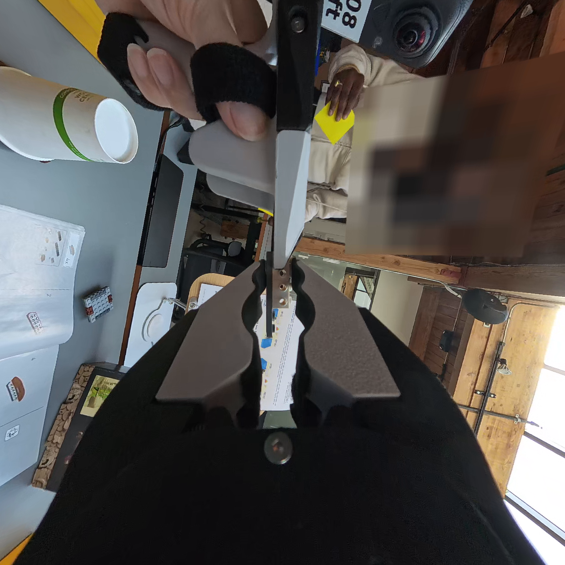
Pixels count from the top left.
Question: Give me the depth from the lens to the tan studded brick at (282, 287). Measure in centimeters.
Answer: 13.8 centimeters.

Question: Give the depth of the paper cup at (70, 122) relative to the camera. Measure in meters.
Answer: 0.237 meters.

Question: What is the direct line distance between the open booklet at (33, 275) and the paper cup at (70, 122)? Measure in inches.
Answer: 8.5 inches.

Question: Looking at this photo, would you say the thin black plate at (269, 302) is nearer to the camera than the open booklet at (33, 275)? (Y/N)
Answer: Y.

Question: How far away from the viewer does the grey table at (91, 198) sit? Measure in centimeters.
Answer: 38.6 centimeters.

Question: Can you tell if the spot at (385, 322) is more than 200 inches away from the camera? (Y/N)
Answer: N.

